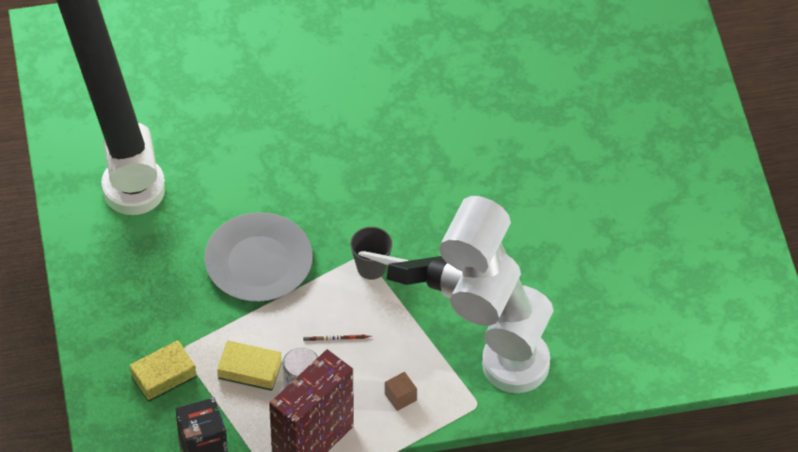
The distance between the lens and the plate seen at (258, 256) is 5.41m.
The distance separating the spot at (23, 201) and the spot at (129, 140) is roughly 1.04m.
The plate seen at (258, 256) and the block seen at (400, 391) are 0.41m apart.
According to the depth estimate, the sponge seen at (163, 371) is 5.23m from the camera.
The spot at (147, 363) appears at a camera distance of 5.24m.
